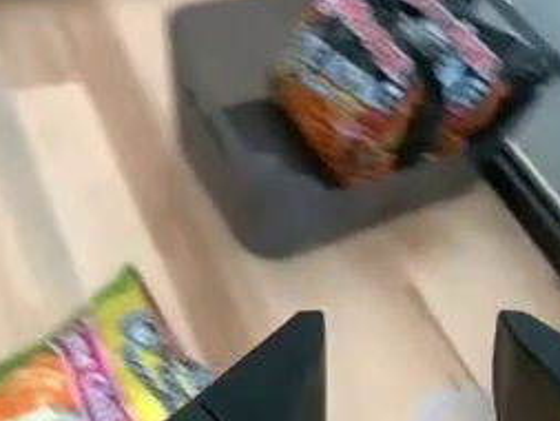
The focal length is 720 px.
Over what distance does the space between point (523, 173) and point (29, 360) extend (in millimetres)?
321

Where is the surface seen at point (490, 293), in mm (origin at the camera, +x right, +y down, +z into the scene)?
(128, 50, 424)

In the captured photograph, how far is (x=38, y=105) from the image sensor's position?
458mm

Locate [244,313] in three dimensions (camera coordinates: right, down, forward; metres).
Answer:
(-0.018, 0.055, 0.390)

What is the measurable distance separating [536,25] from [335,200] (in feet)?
6.386

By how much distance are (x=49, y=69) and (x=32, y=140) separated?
0.063 m

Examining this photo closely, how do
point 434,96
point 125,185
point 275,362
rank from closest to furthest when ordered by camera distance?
point 275,362, point 434,96, point 125,185

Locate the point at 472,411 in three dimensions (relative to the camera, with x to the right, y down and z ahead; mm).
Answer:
(103, 107, 373)

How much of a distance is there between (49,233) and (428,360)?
21.7 centimetres

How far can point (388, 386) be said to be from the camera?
37.4 cm

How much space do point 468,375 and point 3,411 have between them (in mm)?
232

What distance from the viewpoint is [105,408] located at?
300 mm

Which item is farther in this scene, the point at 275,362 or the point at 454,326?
the point at 454,326

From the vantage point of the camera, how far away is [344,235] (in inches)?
16.97

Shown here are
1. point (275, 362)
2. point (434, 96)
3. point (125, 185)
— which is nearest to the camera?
point (275, 362)

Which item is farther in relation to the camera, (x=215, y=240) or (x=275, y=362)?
(x=215, y=240)

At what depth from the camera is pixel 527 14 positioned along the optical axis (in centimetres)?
213.2

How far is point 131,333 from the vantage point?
33.2 centimetres

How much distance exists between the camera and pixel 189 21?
42.1 cm

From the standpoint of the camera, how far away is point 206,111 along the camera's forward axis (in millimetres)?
385

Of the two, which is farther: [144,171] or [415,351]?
[144,171]

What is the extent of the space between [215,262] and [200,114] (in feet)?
0.270

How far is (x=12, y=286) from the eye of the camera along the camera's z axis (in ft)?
1.236
